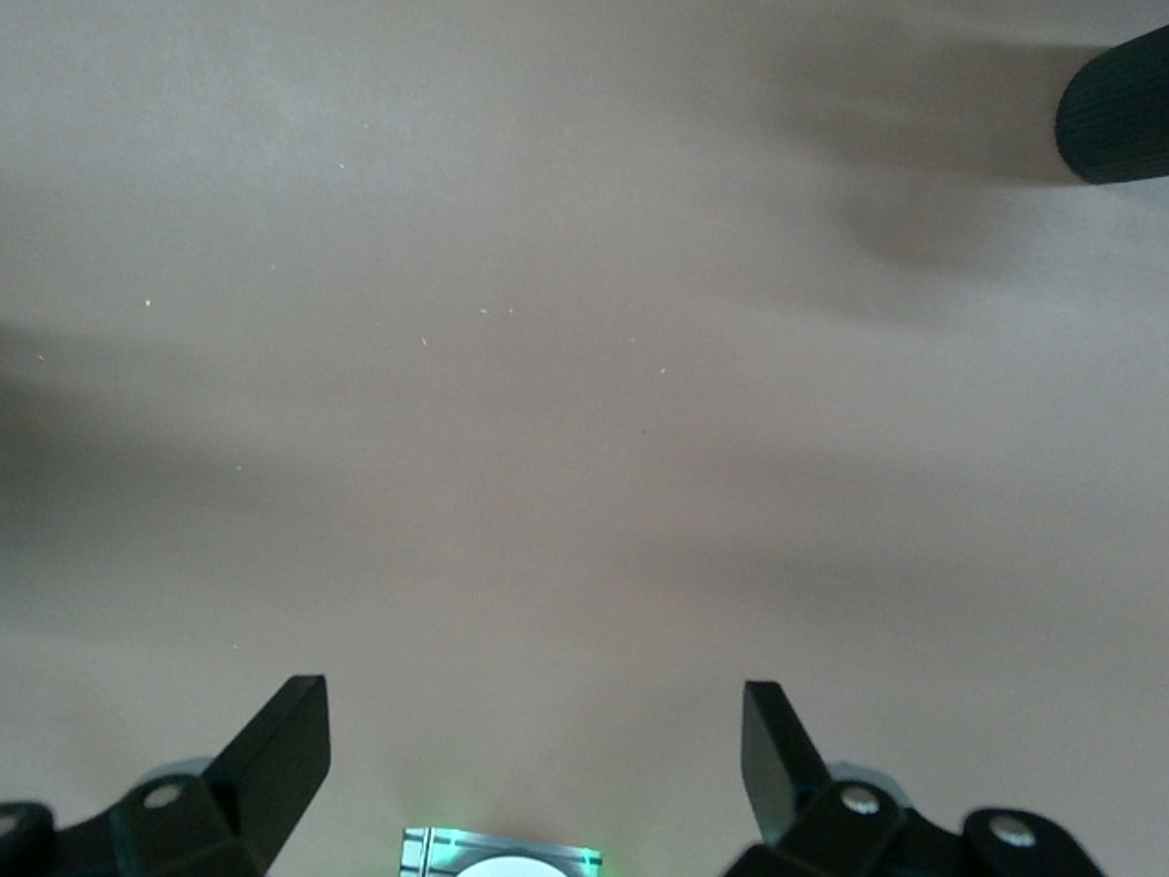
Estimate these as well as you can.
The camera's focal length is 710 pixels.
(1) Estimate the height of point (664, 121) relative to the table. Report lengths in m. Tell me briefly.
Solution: Measured up from the table, point (664, 121) is at 0.000 metres.
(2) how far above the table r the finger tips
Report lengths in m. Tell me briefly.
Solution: The fingertips are 0.429 metres off the table.
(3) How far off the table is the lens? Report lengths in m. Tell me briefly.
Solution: The lens's height over the table is 0.572 metres.
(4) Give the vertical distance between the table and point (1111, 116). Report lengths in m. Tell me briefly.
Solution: Measured up from the table, point (1111, 116) is at 0.069 metres.
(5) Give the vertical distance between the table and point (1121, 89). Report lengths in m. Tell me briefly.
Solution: Point (1121, 89) is 0.074 metres above the table.
